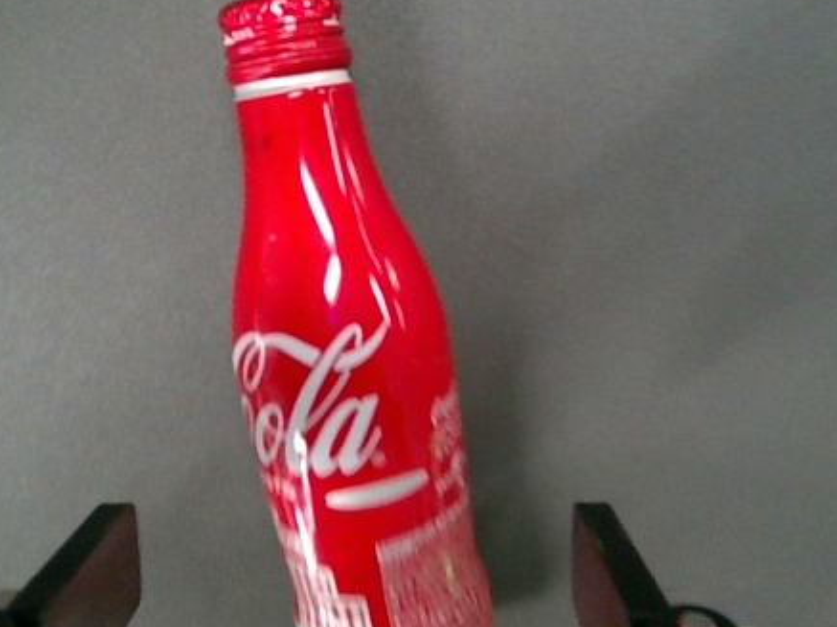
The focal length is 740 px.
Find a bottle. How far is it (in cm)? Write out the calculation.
Pixel: (339, 334)
Edges: (238, 382), (448, 346)
Span in the image = sqrt((448 - 238)^2 + (382 - 346)^2) = 213 px
Physical span ≈ 4.5 cm
Depth = focal length * physical span / span in the image = 740 * 4.5 / 213 = 15.6 cm
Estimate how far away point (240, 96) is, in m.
0.150
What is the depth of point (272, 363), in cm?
14.7
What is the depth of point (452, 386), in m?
0.162
